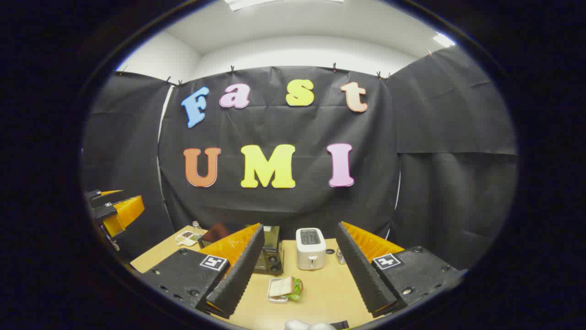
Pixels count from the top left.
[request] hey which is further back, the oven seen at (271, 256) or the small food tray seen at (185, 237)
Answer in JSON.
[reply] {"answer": "small food tray"}
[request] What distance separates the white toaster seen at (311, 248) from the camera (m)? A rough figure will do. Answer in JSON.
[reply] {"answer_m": 0.49}
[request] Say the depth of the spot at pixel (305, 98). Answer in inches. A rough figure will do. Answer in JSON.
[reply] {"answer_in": 36}
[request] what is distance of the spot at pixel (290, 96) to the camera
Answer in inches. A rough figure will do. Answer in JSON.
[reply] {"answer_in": 36}
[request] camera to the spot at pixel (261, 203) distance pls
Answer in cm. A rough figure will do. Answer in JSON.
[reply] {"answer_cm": 88}
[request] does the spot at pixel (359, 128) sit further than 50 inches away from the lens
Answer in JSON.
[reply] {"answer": false}
